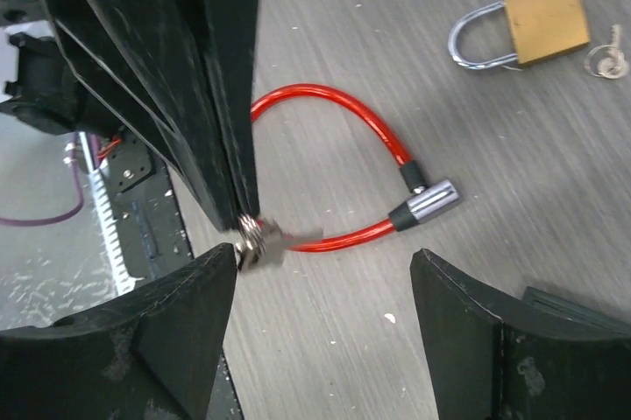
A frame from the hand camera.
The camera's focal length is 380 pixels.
forward end effector travel left to the brass padlock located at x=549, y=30 = 218 mm.
L/R offset from the gripper to the brass padlock = Right: 175 mm.
